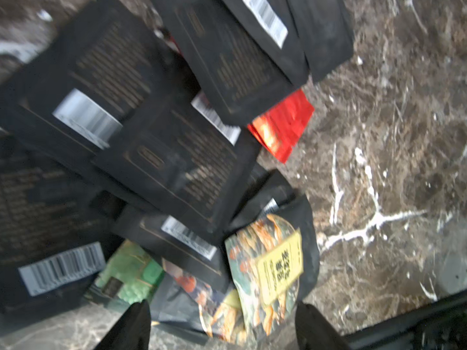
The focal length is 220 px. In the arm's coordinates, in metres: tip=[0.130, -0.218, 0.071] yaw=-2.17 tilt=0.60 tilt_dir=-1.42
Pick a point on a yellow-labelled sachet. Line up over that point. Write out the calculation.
Yellow-labelled sachet: pixel (279, 266)
Where the gripper would land: (199, 277)
Error right in the image ~ 0.061 m
Error up in the image ~ -0.007 m (measured in the arm's xy plane; from this camera angle, the point appears above the landing spot)
Image right, in the arm's axes = (cos(yaw), sin(yaw)) = (cos(-2.17), sin(-2.17)) = (-0.564, -0.826)
Image up, in the arm's axes = (-sin(yaw), cos(yaw)) = (0.826, -0.564)
Move = error right * image right + error up * image up = 0.061 * (-0.564, -0.826) + (-0.007) * (0.826, -0.564) = (-0.040, -0.046) m
Goal = tip + move = (0.130, -0.218) + (-0.040, -0.046) = (0.090, -0.264) m
Length of the move = sqrt((-0.040)**2 + (-0.046)**2) = 0.061 m
Already lined up (within 0.02 m)? 0.061 >= 0.02, so no
